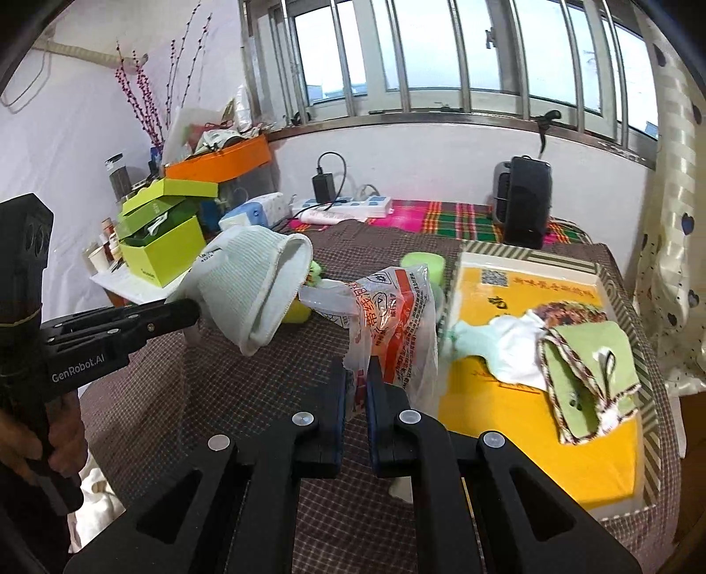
**Question:** From this vantage point, how far off is the surface at (154, 446)? In mm, please.
**Answer:** Approximately 195 millimeters.

**Question:** Roughly how far is the tablecloth at pixel (221, 389) from the surface at (154, 446) in the actual scene? In mm, please.
**Answer:** Approximately 106 millimeters.

**Question:** how far is it the surface at (461, 148) to the plastic bag at pixel (393, 327)
In mm, please.
**Answer:** Approximately 573 millimeters.

**Question:** Which is farther away in this picture, the plastic bag at pixel (393, 327) or the tablecloth at pixel (221, 389)?
**Answer:** The tablecloth.

**Question:** Is the glove at pixel (256, 287) farther from the camera than the surface at (319, 443), or is it the other way around?
**Answer:** The glove at pixel (256, 287).

